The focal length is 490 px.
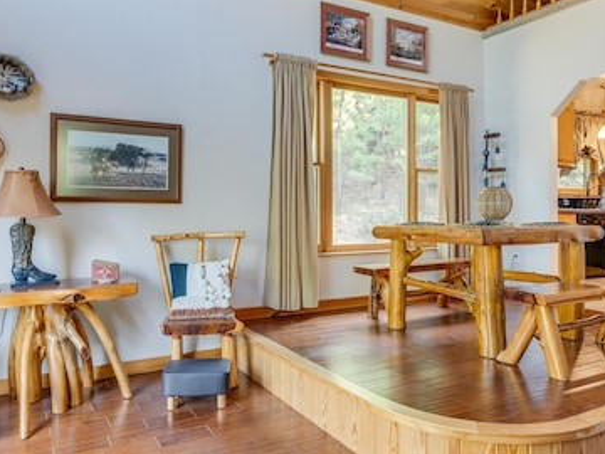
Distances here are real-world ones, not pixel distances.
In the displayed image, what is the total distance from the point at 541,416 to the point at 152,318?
8.22ft

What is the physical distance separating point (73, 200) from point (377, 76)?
286cm

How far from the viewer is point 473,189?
520cm

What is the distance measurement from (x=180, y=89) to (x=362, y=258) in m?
2.22

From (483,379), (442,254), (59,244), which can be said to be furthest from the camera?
(442,254)

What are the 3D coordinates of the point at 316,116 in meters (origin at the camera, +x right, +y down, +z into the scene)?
(0.12, -0.98, 4.29)

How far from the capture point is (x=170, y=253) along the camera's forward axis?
3565 millimetres

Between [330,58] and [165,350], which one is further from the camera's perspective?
[330,58]

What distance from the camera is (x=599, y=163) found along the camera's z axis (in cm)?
680

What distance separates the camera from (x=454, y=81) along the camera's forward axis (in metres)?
5.05

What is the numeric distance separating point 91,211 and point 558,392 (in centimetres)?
294

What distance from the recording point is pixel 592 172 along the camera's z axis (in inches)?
270

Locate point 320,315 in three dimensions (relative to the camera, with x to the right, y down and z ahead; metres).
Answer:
(0.14, 0.74, 4.17)

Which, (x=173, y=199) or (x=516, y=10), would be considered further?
(x=516, y=10)

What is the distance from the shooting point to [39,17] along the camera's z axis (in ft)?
10.1

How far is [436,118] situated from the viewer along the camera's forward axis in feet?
16.5

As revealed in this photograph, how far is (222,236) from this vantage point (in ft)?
11.3

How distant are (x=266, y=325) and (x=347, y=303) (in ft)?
3.23

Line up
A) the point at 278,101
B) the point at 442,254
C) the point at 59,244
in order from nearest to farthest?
the point at 59,244 < the point at 278,101 < the point at 442,254

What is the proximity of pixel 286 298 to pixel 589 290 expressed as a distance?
2088 mm

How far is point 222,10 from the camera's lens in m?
3.70

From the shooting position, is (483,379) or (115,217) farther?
(115,217)

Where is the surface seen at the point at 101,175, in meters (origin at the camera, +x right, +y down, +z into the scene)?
(-1.38, -0.35, 3.30)
